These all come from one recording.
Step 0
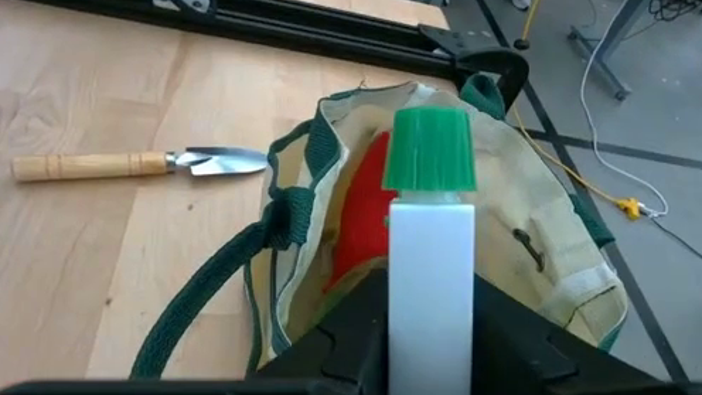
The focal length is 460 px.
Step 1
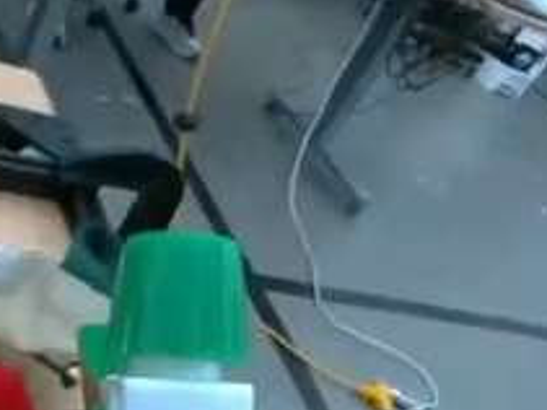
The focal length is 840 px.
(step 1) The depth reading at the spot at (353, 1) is 5.512 metres.
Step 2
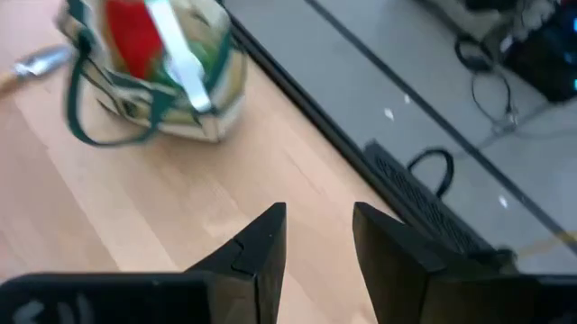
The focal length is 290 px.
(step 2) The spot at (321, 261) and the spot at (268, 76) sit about 0.285 metres from each other.
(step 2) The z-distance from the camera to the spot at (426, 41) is 1.888 metres.
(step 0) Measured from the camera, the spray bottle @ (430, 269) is 0.081 metres away.
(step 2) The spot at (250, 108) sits 0.427 metres from the camera.
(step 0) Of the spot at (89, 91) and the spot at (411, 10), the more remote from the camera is the spot at (411, 10).
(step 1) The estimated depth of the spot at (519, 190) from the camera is 4.191 metres.
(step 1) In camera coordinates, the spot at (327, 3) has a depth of 5.312 metres.
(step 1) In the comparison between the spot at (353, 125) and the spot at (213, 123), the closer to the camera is the spot at (213, 123).
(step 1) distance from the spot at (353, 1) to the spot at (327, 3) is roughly 0.263 metres
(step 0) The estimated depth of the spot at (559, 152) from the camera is 2.074 metres.
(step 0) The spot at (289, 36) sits 0.487 metres from the camera.
